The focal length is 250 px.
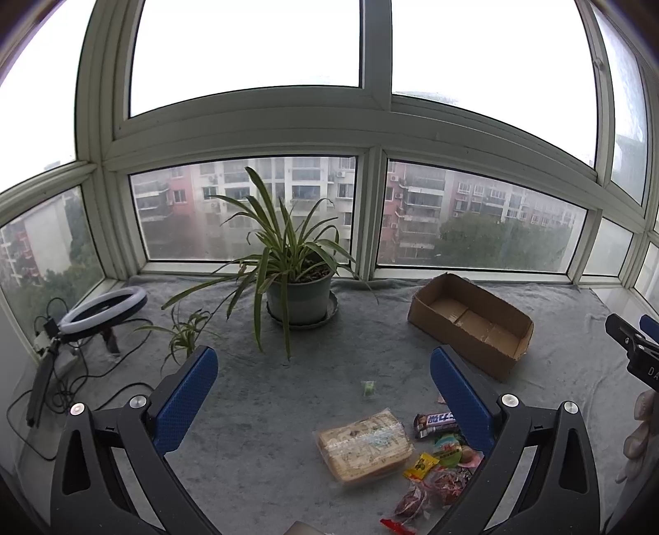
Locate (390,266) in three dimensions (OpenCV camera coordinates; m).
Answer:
(0.177, -0.018, 0.666)

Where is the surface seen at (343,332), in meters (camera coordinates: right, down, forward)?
(0.037, 0.115, 0.484)

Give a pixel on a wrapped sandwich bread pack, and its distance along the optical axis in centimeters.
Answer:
(365,447), 25.5 centimeters

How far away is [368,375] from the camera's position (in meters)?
0.396

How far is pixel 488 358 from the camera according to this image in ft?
1.204

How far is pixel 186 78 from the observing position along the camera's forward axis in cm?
38.9

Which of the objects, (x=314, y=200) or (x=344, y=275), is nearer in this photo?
(x=314, y=200)

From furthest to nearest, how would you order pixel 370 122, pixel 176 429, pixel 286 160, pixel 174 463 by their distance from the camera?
pixel 286 160
pixel 370 122
pixel 174 463
pixel 176 429

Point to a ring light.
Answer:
(103, 311)

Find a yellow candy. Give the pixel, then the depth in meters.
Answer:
(421, 466), 0.244 meters

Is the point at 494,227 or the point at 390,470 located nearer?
the point at 390,470

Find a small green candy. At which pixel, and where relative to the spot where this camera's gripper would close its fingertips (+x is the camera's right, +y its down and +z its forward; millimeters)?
(368, 388), offset (68, 145, 234)

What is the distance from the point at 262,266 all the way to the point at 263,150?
28.0cm

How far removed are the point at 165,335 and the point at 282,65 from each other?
0.617m

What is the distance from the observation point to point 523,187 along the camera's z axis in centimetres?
52.1

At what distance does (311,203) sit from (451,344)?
1.432ft

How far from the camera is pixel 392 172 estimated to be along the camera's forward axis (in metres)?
0.539

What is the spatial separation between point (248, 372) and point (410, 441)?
0.920 feet

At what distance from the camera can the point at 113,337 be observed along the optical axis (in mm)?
359

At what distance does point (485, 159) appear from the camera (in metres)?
0.442

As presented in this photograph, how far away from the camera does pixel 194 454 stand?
0.250 meters

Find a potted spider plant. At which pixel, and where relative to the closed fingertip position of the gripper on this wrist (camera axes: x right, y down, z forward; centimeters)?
(299,296), offset (-4.5, 0.6, 31.1)
